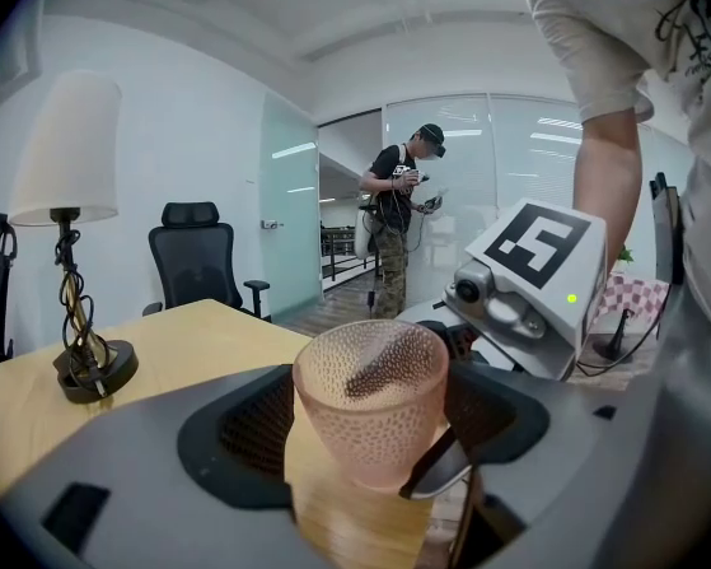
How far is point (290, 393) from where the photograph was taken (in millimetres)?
103

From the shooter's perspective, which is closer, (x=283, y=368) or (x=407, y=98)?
(x=283, y=368)

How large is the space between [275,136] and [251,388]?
2.226m

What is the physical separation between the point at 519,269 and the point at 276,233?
1966mm

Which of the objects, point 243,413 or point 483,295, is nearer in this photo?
point 243,413

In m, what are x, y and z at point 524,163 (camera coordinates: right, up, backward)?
(1.533, 1.084, -1.185)

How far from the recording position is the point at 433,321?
14.0 centimetres

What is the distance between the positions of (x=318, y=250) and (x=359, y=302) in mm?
872

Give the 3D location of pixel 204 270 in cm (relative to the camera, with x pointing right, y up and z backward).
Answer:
(-91.4, 7.3, -99.6)

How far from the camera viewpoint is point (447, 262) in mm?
1759

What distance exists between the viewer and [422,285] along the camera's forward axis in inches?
75.89

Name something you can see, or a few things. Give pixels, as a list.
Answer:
- lamp [69,242]

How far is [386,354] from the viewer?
128 millimetres

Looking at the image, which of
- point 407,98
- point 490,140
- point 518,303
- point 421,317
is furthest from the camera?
point 407,98

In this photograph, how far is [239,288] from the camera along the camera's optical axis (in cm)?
150.9

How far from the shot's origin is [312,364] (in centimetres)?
12.1

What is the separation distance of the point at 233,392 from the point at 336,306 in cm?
240.1

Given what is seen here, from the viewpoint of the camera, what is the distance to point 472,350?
107 mm
